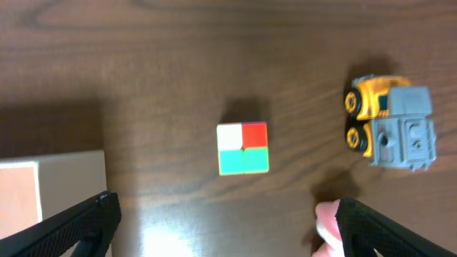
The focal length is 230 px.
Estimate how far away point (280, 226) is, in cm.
28.1
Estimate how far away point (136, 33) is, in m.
0.28
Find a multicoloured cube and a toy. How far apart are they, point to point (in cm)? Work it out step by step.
Multicoloured cube: at (241, 136), depth ≈ 23.4 cm
Toy: at (394, 139), depth ≈ 22.2 cm
Difference in the image plane ≈ 14.7 cm
Depth difference = 23.4 − 22.2 = 1.2 cm
Straight-line distance = √(difference in the image plane² + depth difference²) = √(14.7² + 1.2²) = 14.7 cm
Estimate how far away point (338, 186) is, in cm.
28.4
